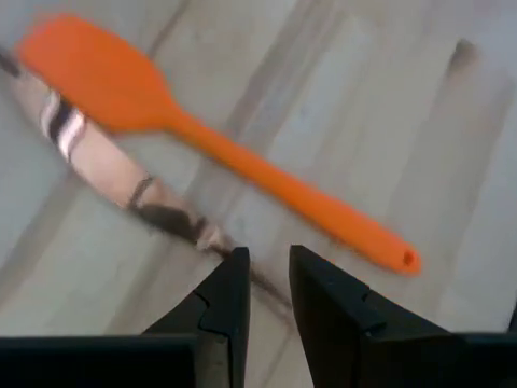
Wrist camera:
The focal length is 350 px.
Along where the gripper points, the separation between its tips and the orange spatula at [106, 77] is 64 mm.
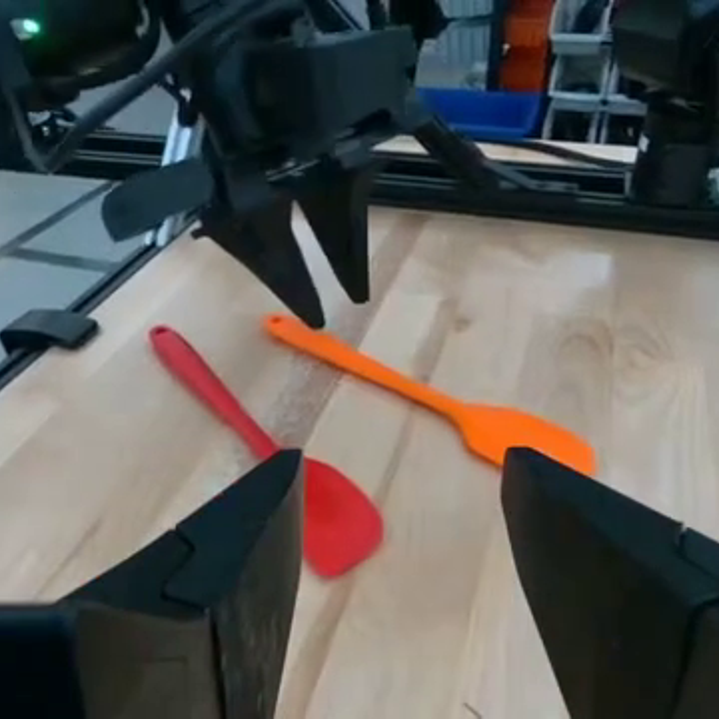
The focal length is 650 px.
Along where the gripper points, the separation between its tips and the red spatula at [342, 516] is 144 mm.
